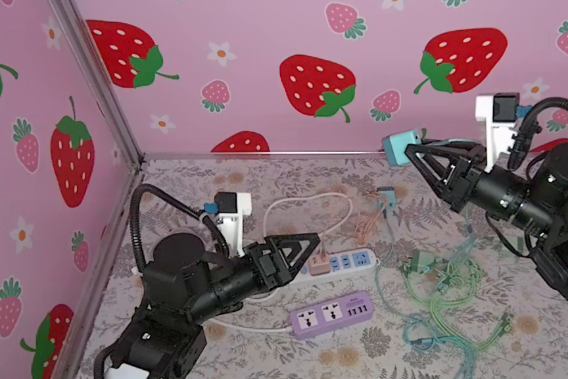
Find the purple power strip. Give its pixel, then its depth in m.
(323, 318), 0.926 m
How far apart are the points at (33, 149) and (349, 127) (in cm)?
68.3
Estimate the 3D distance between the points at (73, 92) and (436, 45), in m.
0.783
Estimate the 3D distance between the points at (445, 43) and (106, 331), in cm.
91.6
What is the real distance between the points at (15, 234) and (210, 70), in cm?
51.3
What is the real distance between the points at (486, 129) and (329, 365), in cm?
55.0
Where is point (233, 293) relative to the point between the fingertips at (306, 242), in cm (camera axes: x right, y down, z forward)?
-8.7, 5.7, -8.7
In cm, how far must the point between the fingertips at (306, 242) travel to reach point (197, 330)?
20.4
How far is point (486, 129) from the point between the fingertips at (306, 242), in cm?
29.7
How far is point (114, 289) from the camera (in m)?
1.002
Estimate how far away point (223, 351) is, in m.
0.915
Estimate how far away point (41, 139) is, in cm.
88.9
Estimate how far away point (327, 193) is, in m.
1.167
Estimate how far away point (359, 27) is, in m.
1.017
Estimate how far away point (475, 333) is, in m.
0.933
